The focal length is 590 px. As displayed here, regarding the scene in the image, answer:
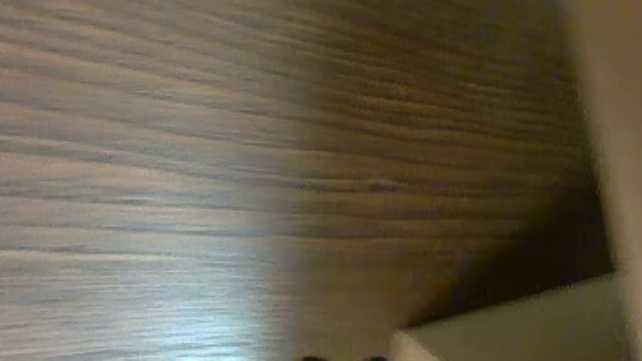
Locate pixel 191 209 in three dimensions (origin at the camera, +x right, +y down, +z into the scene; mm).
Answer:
(-32, 7, 151)

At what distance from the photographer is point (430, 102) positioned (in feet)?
0.593

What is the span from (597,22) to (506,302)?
13.2cm

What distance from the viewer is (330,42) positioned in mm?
156

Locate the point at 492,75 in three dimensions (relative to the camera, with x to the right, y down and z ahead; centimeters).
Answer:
(5.7, -3.5, 19.2)

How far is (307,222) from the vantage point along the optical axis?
170 millimetres

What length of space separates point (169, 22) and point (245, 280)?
0.235 feet

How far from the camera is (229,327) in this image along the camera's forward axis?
6.58 inches

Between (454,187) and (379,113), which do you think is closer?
(379,113)

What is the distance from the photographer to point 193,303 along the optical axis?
15.9 centimetres

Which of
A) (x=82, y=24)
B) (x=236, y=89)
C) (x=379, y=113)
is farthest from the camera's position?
(x=379, y=113)

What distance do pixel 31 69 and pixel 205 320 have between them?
0.078m

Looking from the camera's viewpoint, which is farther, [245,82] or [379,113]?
[379,113]

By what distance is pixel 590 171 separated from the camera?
23.7 cm

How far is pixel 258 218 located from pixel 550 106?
119 mm

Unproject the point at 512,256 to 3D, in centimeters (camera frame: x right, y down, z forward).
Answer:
(7.4, 3.0, 22.6)

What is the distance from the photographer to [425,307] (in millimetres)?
208

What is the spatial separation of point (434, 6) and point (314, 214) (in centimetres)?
7.0

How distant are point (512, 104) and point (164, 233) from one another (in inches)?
4.86

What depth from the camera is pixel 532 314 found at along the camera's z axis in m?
0.219

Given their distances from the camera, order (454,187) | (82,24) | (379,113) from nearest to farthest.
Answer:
1. (82,24)
2. (379,113)
3. (454,187)

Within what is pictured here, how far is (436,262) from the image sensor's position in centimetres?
20.4

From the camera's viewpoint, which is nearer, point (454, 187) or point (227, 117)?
point (227, 117)
